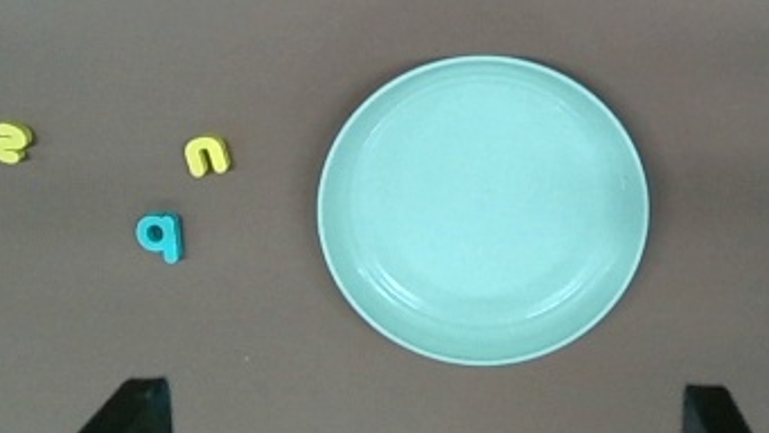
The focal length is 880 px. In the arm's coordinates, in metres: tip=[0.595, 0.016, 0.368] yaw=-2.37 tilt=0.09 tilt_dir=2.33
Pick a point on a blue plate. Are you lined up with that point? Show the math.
Blue plate: pixel (483, 186)
Spot straight below the gripper: (468, 65)
Gap right in the image ≈ 0.007 m
Gap up in the image ≈ -0.081 m
Image right, in the arm's axes = (cos(yaw), sin(yaw)) = (cos(-2.37), sin(-2.37)) = (-0.717, -0.697)
Image up, in the arm's axes = (-sin(yaw), cos(yaw)) = (0.697, -0.717)
Move = gap right · image right + gap up · image up = 0.007 · (-0.717, -0.697) + (-0.081) · (0.697, -0.717) = (-0.061, 0.053) m
New position = tip + move = (0.595, 0.016) + (-0.061, 0.053) = (0.534, 0.069) m
Distance to move = √((-0.061)² + 0.053²) = 0.081 m
Lined up (within 0.02 m)? 0.081 ≥ 0.02, so no
